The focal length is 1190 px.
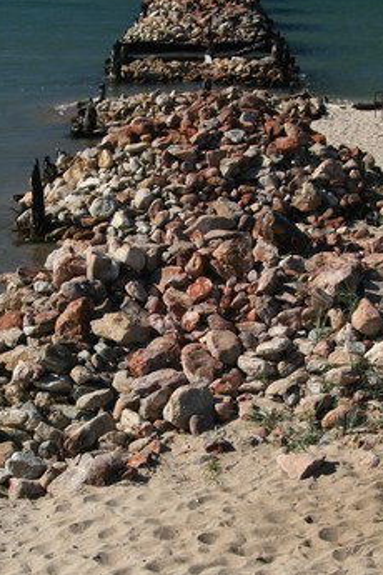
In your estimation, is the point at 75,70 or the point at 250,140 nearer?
the point at 250,140

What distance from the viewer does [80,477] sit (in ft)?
24.8

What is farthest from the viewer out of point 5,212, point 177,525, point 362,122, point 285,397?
point 362,122

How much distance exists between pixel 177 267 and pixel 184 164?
317cm

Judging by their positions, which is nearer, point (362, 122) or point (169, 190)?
point (169, 190)

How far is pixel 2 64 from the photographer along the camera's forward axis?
28469 millimetres

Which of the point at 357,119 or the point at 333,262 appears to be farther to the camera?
the point at 357,119

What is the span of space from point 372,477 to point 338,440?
49 cm

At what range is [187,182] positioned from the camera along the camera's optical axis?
12.2m

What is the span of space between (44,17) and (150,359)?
104ft

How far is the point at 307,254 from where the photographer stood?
10497mm

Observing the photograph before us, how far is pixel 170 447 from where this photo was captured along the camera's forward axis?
25.8 ft

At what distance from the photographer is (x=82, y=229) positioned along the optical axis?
44.1 feet

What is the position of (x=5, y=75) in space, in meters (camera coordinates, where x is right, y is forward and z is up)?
(-4.12, 26.90, 4.68)

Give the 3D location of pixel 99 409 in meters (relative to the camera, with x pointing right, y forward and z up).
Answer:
(-0.66, 8.47, -0.87)

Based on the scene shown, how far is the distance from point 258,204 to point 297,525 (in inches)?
204

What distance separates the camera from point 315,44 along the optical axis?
3372 centimetres

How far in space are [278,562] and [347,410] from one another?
1.66 meters

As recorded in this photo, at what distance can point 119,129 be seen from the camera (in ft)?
52.7

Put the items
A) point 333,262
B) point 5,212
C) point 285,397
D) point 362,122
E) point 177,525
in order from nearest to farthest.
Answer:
point 177,525
point 285,397
point 333,262
point 5,212
point 362,122

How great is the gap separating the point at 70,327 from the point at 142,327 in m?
0.58

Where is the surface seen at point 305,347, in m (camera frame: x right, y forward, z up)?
(0.82, 8.54, -0.43)

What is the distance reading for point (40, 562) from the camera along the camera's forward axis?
6594mm
